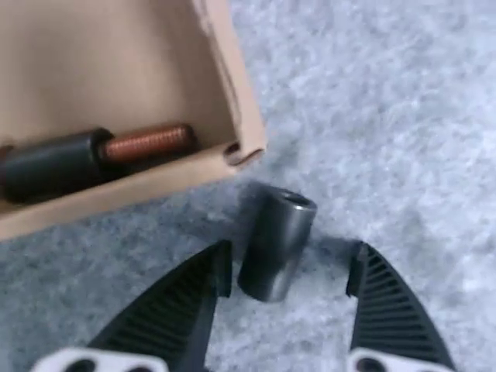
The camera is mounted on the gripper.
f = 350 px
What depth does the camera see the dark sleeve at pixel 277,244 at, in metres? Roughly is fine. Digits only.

0.11

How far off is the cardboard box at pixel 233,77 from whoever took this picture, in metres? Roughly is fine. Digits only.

0.07

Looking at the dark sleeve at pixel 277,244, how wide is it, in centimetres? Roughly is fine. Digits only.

2

